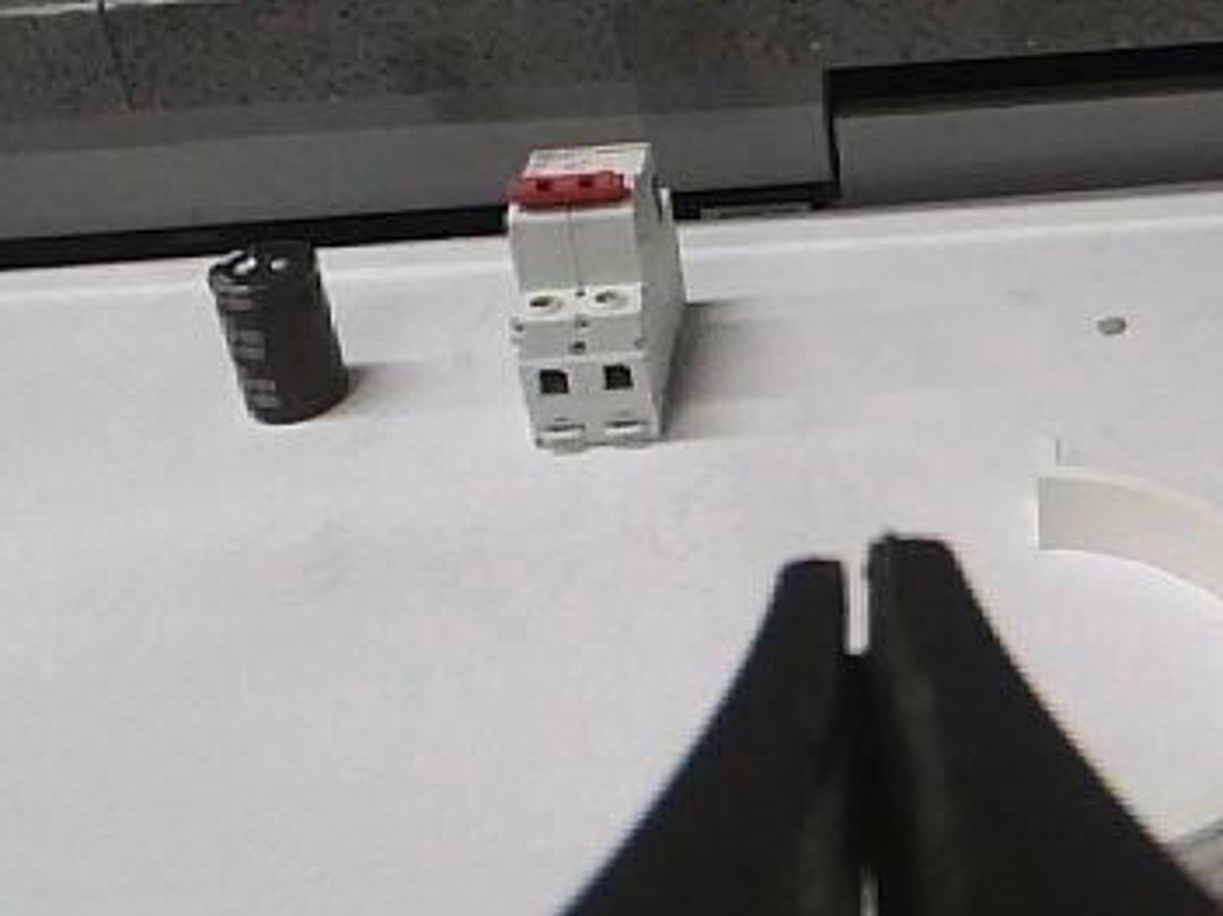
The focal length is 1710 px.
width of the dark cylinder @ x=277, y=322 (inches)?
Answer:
Around 1.1 in across.
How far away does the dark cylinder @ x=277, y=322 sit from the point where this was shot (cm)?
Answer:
The depth is 48.9 cm.
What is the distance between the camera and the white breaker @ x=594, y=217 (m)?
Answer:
Its depth is about 0.462 m.
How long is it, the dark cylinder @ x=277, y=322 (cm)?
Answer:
That's around 5.3 cm.
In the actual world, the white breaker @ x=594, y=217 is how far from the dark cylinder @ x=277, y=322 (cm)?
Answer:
It comes to 10.2 cm.
